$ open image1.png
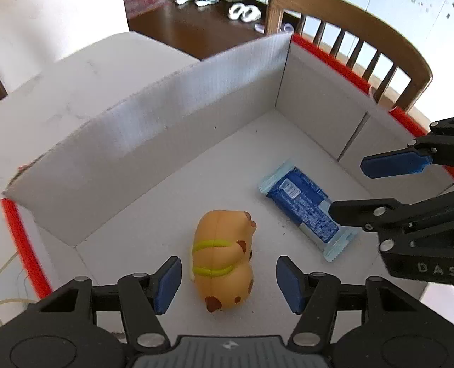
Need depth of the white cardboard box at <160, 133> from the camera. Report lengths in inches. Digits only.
8.1
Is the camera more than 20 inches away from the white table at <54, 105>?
no
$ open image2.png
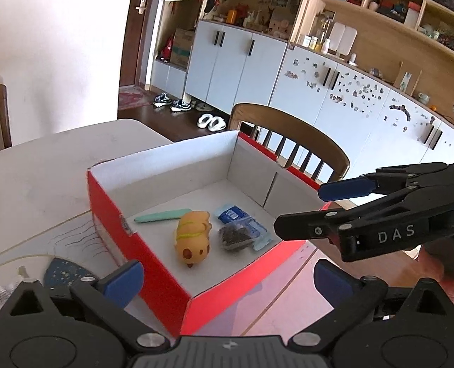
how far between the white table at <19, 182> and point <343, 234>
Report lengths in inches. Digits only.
20.2
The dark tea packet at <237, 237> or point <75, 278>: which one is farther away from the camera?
dark tea packet at <237, 237>
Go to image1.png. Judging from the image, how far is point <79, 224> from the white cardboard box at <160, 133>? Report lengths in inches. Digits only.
4.1
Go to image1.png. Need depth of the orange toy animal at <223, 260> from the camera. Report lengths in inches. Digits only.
6.9
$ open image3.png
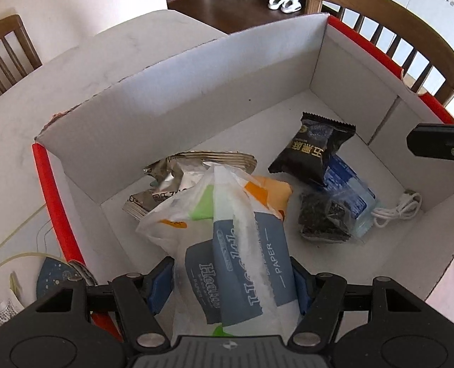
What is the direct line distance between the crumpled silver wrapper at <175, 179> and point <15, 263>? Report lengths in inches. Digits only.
8.3
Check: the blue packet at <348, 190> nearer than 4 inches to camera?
no
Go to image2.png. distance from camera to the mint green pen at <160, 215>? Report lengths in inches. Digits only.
15.7
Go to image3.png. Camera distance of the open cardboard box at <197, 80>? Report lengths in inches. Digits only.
7.7
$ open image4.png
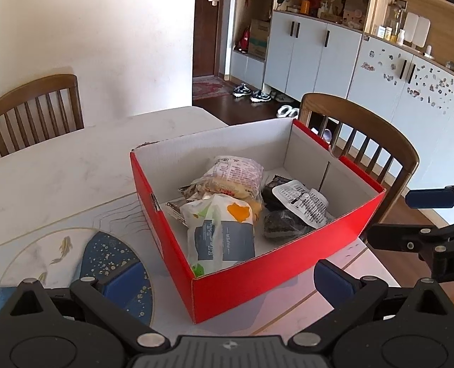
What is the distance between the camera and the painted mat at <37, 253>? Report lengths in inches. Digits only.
12.3
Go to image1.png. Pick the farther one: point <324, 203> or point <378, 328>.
point <324, 203>
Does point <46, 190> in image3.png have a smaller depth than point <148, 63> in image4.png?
yes
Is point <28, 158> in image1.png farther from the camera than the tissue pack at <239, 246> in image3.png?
yes
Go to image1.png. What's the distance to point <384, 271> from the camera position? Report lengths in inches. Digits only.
8.5
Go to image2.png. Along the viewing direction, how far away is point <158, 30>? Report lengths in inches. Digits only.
102.6
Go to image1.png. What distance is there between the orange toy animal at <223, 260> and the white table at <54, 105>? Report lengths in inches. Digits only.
12.8
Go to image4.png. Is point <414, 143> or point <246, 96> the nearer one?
point <414, 143>
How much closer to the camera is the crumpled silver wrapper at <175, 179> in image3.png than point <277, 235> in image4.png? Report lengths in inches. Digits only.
6.2
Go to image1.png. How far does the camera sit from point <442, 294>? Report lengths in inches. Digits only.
8.1
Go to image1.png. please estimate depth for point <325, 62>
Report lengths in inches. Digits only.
8.2
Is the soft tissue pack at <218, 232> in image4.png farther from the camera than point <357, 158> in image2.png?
no
